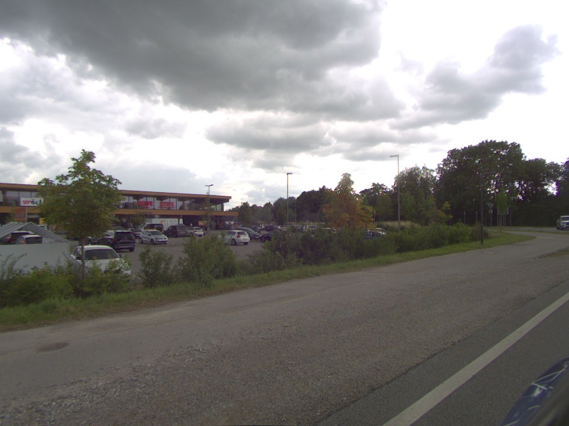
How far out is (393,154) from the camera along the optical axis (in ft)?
112

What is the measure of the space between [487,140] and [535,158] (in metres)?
12.4

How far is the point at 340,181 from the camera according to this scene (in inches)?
824

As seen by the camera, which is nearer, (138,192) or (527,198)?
(138,192)

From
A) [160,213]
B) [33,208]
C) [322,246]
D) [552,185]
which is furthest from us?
[552,185]

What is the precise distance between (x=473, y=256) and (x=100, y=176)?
14.4m

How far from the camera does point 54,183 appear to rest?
1079 cm

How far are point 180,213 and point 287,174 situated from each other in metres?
33.1

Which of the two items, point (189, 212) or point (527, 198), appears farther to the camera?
point (527, 198)

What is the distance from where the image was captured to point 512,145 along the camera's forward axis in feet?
231

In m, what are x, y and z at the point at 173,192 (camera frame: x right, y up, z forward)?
(-24.48, 4.29, 76.14)

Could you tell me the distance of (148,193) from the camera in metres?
72.0

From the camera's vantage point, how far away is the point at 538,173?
7281 cm

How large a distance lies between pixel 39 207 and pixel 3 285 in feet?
8.57

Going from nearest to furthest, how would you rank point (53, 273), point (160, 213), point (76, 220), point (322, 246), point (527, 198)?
point (53, 273)
point (76, 220)
point (322, 246)
point (160, 213)
point (527, 198)

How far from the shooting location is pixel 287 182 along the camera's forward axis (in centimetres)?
4583

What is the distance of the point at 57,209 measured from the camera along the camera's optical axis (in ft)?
32.1

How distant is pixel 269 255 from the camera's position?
1568cm

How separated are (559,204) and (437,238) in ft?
191

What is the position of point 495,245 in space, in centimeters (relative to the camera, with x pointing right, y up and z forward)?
(1145, -173, 2017)

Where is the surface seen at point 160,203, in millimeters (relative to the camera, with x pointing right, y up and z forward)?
(-24372, 1708, 67371)

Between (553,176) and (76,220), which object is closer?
(76,220)

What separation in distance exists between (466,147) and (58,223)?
7859 centimetres
